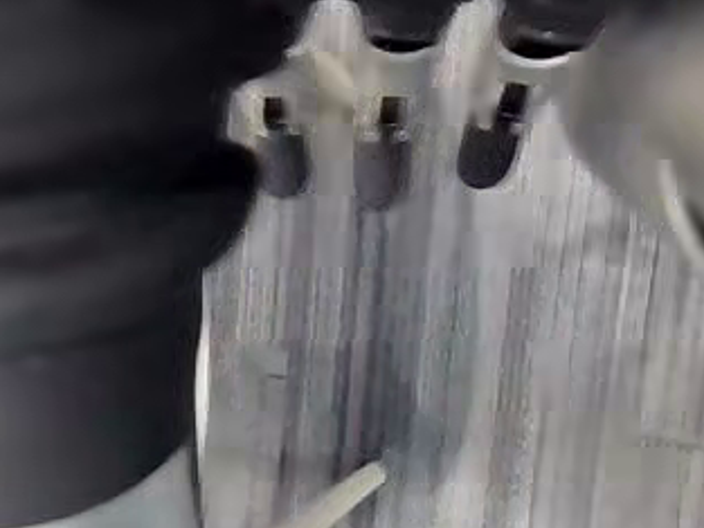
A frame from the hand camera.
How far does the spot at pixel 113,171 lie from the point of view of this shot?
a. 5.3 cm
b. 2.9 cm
a.

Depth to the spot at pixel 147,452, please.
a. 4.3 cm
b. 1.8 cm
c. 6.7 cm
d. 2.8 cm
c.

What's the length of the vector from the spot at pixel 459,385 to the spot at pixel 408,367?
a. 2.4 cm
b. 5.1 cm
b.

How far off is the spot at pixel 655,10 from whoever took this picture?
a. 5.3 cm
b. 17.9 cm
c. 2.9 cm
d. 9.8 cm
d.

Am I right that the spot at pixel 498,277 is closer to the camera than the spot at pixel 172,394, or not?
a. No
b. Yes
a.

